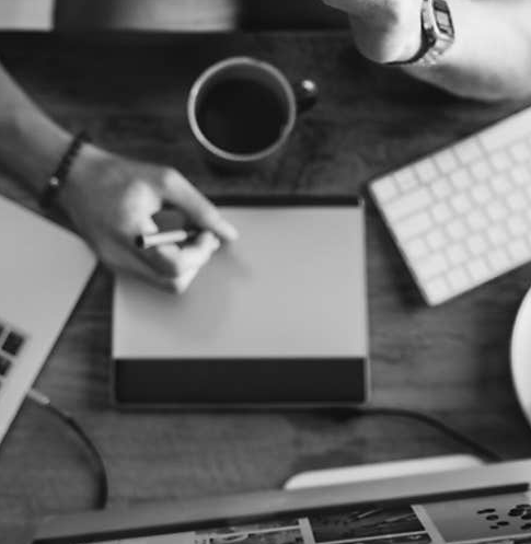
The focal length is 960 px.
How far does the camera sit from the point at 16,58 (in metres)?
0.91

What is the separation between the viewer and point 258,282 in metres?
0.87

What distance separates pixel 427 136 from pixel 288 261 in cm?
18

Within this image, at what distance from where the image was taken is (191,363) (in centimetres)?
86

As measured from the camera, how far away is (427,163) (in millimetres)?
883

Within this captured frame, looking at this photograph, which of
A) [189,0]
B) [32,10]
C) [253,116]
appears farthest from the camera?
[32,10]

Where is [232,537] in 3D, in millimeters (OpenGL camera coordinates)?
(-24, -192, -713)

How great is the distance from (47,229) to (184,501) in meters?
0.28

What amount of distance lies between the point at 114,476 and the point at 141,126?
321 mm

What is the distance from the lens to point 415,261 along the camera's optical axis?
87 centimetres

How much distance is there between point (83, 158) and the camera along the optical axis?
88cm

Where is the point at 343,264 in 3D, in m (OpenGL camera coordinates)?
(0.07, 0.01, -0.87)

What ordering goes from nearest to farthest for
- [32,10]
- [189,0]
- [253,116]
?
[253,116] → [189,0] → [32,10]

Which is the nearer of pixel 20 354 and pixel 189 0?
pixel 20 354

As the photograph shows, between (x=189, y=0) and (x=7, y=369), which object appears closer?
(x=7, y=369)

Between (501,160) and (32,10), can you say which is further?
(32,10)

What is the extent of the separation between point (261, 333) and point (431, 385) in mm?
161

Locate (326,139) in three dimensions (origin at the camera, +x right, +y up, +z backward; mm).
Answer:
(57, 124, -895)

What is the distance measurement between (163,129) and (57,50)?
0.42 ft

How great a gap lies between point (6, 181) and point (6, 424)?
8.8 inches

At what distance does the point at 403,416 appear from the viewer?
87 cm

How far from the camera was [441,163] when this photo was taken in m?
0.88

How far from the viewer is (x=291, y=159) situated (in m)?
0.89
